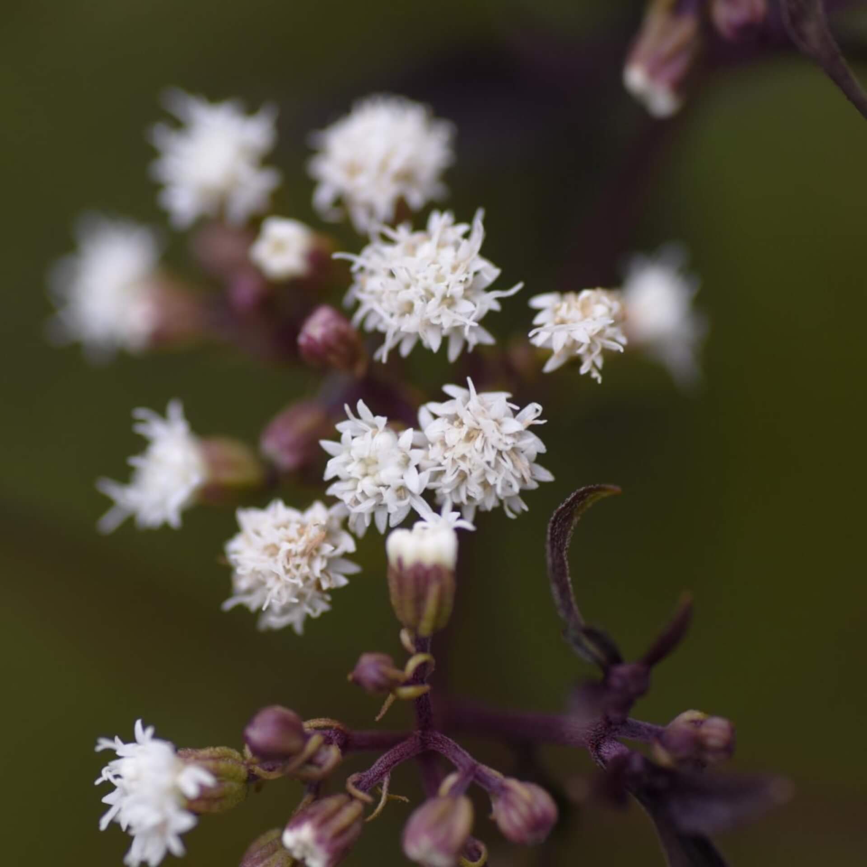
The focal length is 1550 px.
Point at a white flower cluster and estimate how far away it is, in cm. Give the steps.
Position in the image: (438, 459)
Opposite edges: (325, 477), (542, 442)
Apparent size = √((542 − 325)² + (477 − 442)²) = 220 px
Actual size ≈ 1.1 cm
Distance = focal length × actual size / apparent size = 1550 × 1.1 / 220 = 7.8 cm
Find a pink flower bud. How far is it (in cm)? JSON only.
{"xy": [331, 342], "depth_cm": 8.1}
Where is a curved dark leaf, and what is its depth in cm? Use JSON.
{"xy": [563, 582], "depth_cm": 7.0}
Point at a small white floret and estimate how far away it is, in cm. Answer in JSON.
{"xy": [426, 286], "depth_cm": 7.6}
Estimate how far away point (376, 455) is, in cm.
7.4
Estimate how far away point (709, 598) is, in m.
0.108
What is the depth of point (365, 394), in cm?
8.3
